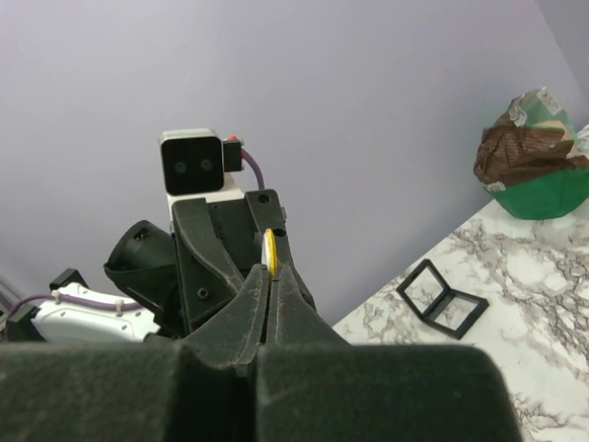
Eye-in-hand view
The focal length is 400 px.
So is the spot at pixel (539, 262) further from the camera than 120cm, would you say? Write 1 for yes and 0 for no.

0

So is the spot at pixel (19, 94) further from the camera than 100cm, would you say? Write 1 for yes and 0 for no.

0

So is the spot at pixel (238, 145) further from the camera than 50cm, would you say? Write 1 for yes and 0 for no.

0

